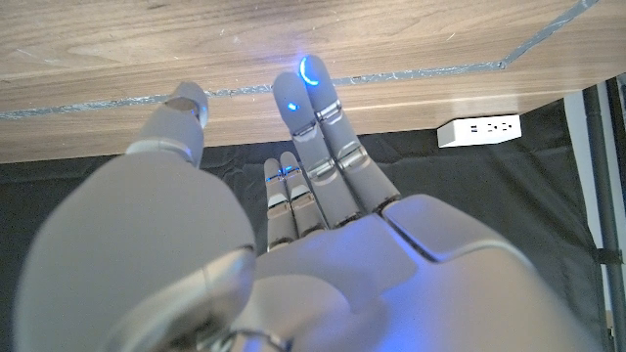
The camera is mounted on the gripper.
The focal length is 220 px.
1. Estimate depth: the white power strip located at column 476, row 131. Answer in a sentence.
The distance from the camera to the white power strip located at column 476, row 131 is 46.5 centimetres.
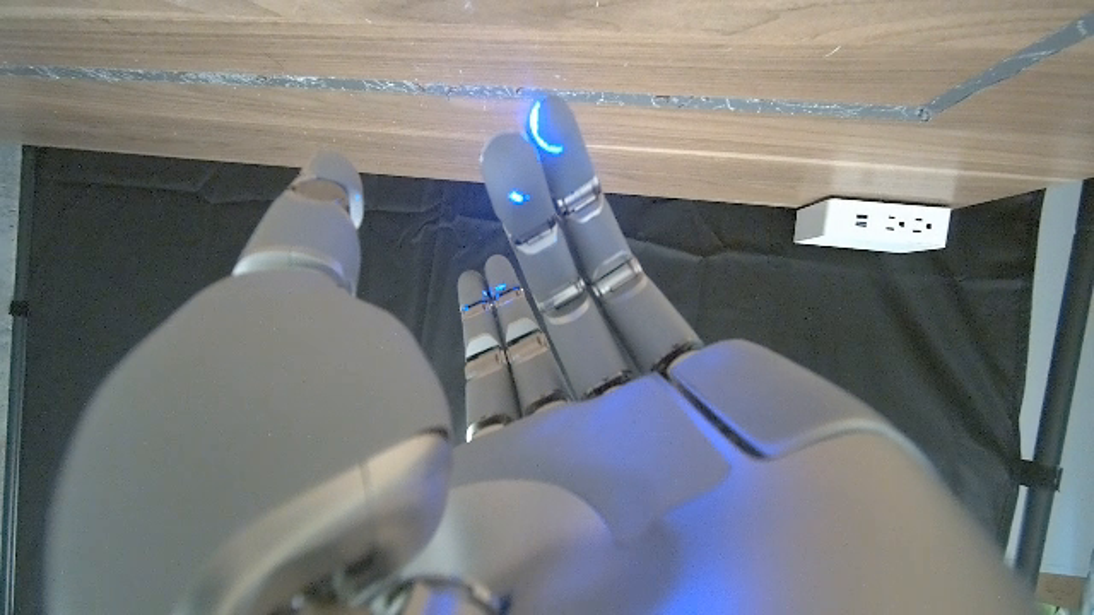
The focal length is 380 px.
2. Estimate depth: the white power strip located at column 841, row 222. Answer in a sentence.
The distance from the camera to the white power strip located at column 841, row 222 is 46.2 centimetres.
